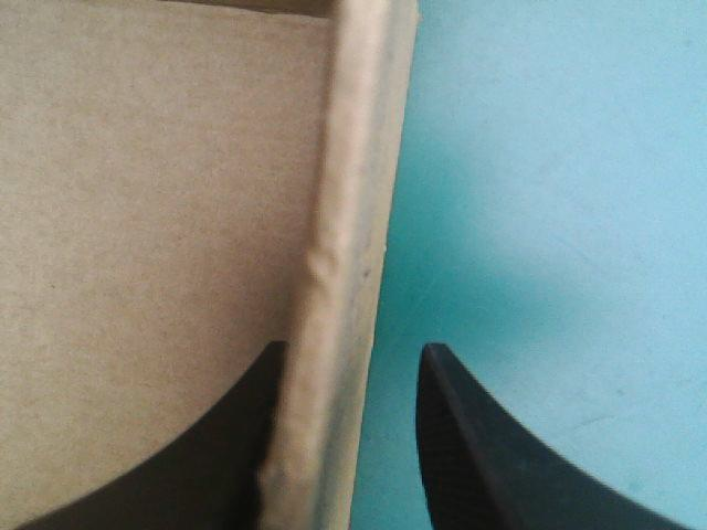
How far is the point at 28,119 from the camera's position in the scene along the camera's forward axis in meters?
0.157

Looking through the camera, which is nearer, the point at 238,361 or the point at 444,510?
the point at 444,510

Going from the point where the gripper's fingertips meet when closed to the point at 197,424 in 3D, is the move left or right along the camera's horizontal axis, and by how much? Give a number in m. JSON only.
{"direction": "left", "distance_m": 0.025}

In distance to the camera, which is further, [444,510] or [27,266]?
[27,266]

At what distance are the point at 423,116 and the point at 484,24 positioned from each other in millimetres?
28

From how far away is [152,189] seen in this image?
15.5 cm

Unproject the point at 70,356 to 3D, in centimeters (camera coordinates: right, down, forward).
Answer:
(-8.4, 3.5, 16.5)

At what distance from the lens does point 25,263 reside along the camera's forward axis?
16.3cm

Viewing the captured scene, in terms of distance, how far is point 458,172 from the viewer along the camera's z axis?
0.149 metres

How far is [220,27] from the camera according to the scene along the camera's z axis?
147 millimetres

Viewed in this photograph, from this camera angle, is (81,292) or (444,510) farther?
(81,292)

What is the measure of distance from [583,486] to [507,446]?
0.48 inches

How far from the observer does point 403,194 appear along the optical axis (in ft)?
0.499

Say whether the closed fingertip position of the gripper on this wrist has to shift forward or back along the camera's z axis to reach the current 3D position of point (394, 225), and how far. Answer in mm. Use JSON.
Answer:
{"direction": "forward", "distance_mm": 31}

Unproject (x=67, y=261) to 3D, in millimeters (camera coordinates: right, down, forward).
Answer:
(-83, 6, 161)

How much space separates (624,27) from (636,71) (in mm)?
11

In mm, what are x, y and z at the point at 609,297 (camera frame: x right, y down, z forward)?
(70, 16, 149)

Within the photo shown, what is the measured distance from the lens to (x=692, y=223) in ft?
0.471

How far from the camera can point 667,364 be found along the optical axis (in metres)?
0.149

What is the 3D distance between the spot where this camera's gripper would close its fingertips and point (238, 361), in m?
0.049

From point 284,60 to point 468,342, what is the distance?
9.3 cm

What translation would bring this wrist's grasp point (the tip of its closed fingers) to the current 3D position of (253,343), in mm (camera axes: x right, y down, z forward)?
(-30, -2, 34)

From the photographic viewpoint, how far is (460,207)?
151mm

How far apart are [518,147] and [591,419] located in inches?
3.09

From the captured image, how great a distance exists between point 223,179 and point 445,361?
8.1cm
